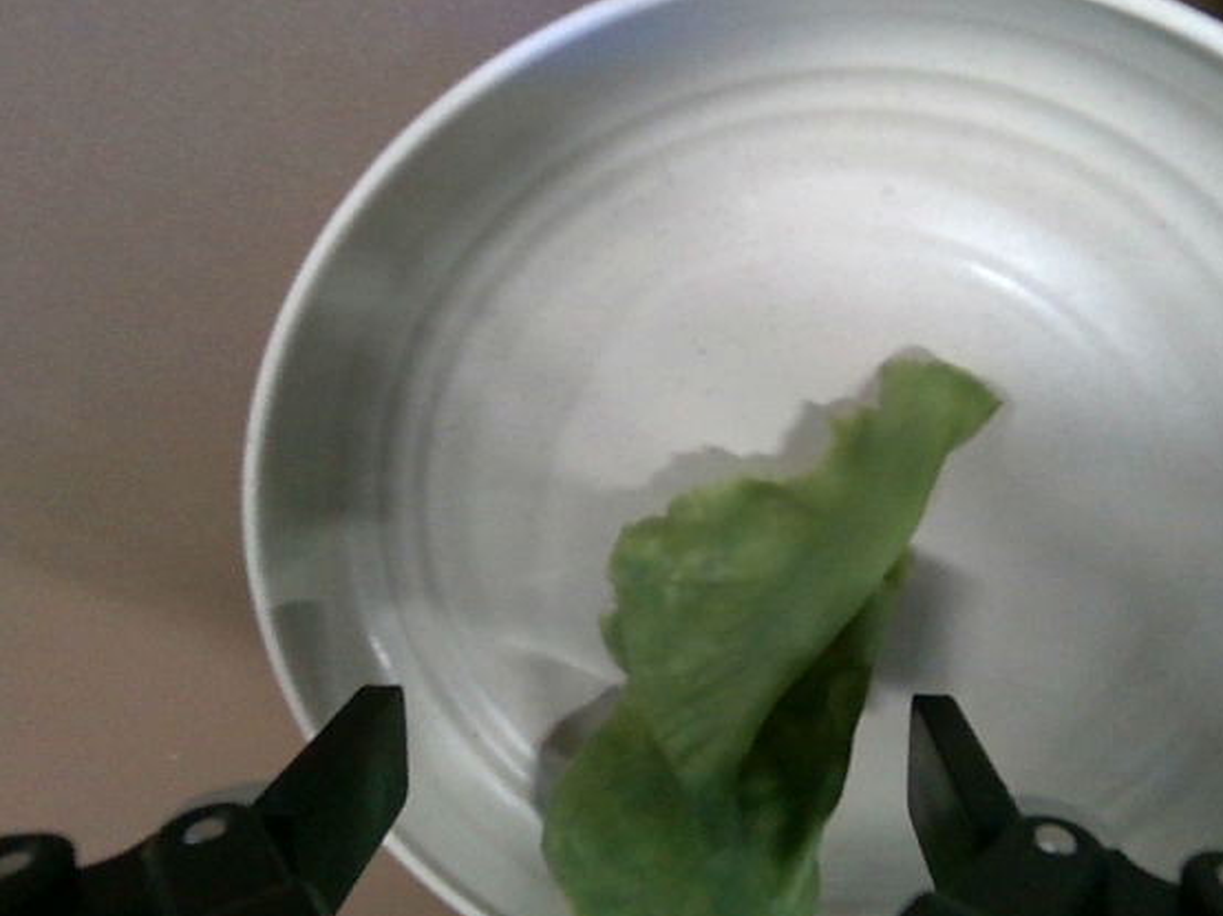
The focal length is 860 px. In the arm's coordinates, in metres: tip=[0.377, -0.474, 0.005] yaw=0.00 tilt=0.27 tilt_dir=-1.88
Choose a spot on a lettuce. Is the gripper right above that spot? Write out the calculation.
Lettuce: at (689, 811)
Where the gripper would land: (659, 734)
Offset right in the picture ≈ 0.009 m
Offset up in the picture ≈ 0.009 m, ignoring height (the point only appears below the landing spot because of the viewpoint)
Picture right, in the arm's axes = (cos(yaw), sin(yaw)) = (cos(0.00), sin(0.00)) = (1.000, 0.000)
Picture up, in the arm's axes = (-sin(yaw), cos(yaw)) = (0.000, 1.000)
Move = offset right × picture right + offset up × picture up = 0.009 × (1.000, 0.000) + 0.009 × (0.000, 1.000) = (0.009, 0.009) m
Target = tip + move = (0.377, -0.474) + (0.009, 0.009) = (0.386, -0.465) m
Distance to move = √(0.009² + 0.009²) = 0.013 m
Lined up (within 0.02 m)? 0.013 < 0.02, so yes
